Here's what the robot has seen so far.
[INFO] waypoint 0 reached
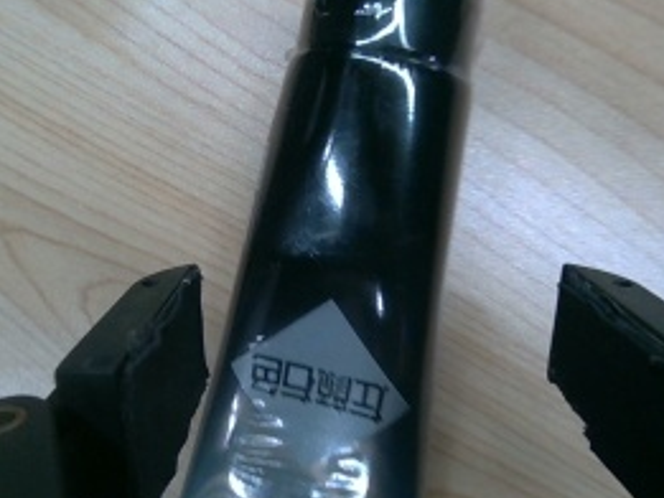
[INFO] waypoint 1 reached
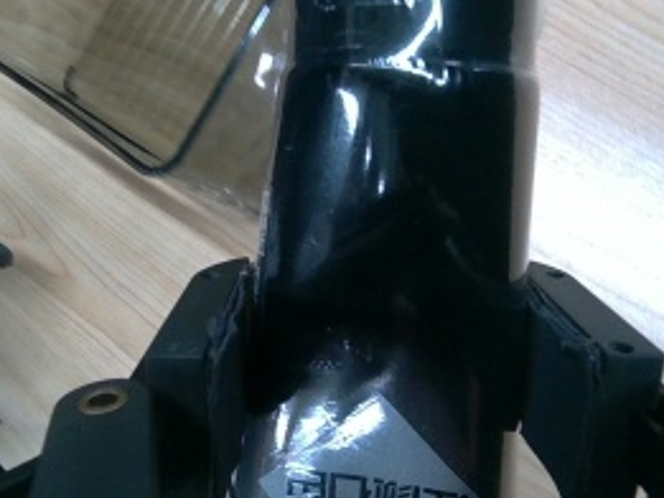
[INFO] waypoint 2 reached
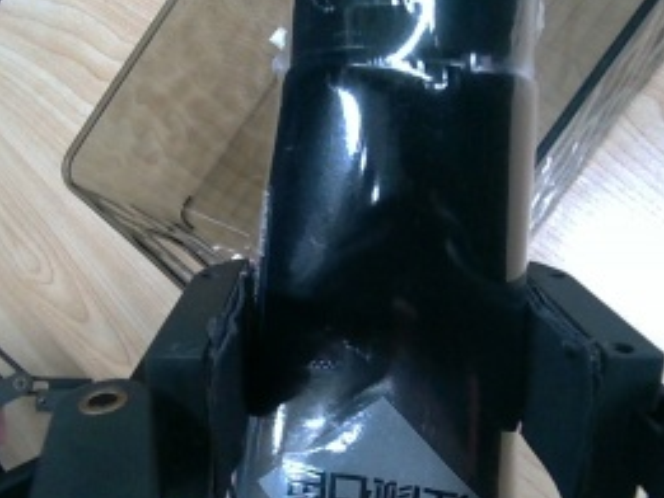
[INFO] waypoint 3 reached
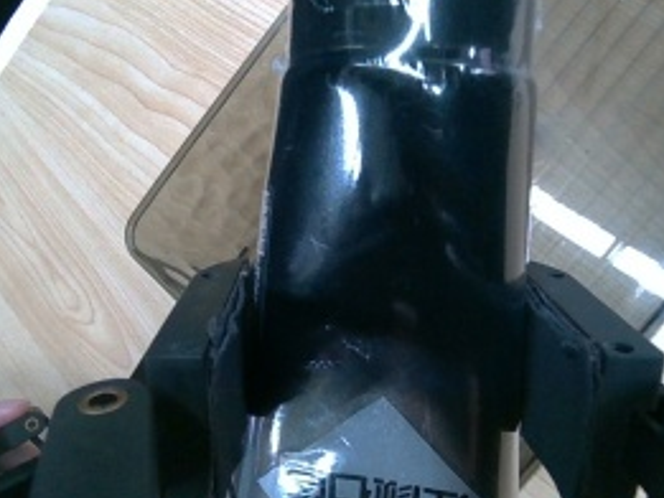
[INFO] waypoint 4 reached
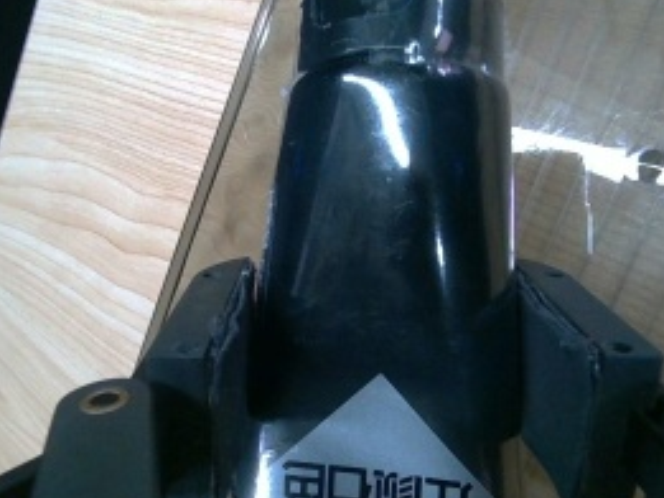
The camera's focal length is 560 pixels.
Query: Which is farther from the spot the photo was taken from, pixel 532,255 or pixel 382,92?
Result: Pixel 532,255
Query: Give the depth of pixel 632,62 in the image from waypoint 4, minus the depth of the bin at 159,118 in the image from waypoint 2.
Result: -9.5 cm
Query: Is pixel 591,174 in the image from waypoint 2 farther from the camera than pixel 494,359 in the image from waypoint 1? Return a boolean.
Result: True
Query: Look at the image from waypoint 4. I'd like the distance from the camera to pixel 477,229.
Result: Approximately 8.1 cm
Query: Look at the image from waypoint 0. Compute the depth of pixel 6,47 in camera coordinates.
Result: Approximately 15.0 cm
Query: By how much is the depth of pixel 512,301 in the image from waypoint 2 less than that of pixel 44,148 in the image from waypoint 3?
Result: 25.5 cm
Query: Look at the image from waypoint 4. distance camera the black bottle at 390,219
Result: Approximately 8.0 cm
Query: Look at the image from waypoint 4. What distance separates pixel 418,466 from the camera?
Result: Approximately 7.4 cm
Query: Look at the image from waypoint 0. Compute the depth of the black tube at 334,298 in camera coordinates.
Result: Approximately 10.1 cm
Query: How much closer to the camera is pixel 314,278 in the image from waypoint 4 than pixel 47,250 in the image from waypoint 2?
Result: 23.8 cm
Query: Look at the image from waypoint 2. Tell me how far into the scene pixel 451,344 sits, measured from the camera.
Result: Approximately 7.9 cm
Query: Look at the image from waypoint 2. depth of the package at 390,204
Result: Approximately 8.0 cm
